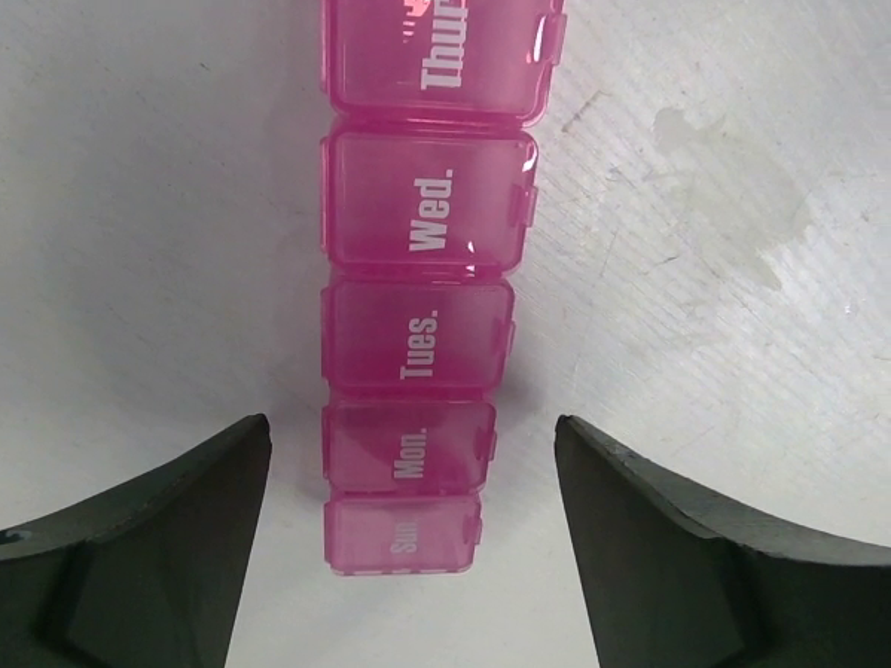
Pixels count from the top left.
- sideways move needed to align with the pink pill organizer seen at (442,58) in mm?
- 6 millimeters right.
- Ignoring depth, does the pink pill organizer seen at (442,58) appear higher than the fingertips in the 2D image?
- Yes.
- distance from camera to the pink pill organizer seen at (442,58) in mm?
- 97 millimeters.
